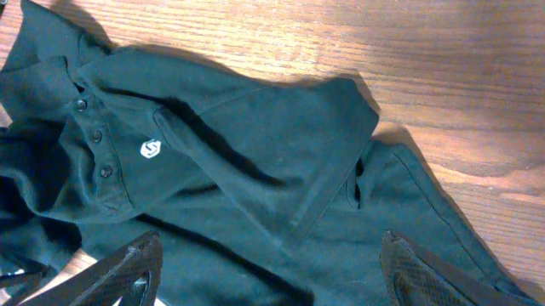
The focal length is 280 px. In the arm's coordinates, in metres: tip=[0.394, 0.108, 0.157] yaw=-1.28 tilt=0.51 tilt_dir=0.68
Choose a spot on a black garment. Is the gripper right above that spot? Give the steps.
Black garment: at (271, 195)
Going straight down, the gripper lands at: (306, 199)
Offset right in the image ≈ -0.030 m
Offset up in the image ≈ 0.003 m
Image right, in the arm's axes = (cos(yaw), sin(yaw)) = (cos(-1.28), sin(-1.28)) = (0.287, -0.958)
Image up, in the arm's axes = (-sin(yaw), cos(yaw)) = (0.958, 0.287)
Move = offset right × image right + offset up × image up = -0.030 × (0.287, -0.958) + 0.003 × (0.958, 0.287) = (-0.006, 0.030) m
New position = tip + move = (0.394, 0.108) + (-0.006, 0.030) = (0.388, 0.138) m
Distance to move = √((-0.006)² + 0.030²) = 0.031 m
Lined up (within 0.02 m)? 0.031 ≥ 0.02, so no
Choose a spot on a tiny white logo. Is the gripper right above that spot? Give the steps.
Tiny white logo: at (150, 149)
Going straight down, the gripper lands at: (306, 199)
Offset right in the image ≈ -0.155 m
Offset up in the image ≈ 0.043 m
Image right, in the arm's axes = (cos(yaw), sin(yaw)) = (cos(-1.28), sin(-1.28)) = (0.287, -0.958)
Image up, in the arm's axes = (-sin(yaw), cos(yaw)) = (0.958, 0.287)
Move = offset right × image right + offset up × image up = -0.155 × (0.287, -0.958) + 0.043 × (0.958, 0.287) = (-0.003, 0.161) m
New position = tip + move = (0.394, 0.108) + (-0.003, 0.161) = (0.391, 0.269) m
Distance to move = √((-0.003)² + 0.161²) = 0.161 m
Lined up (within 0.02 m)? 0.161 ≥ 0.02, so no
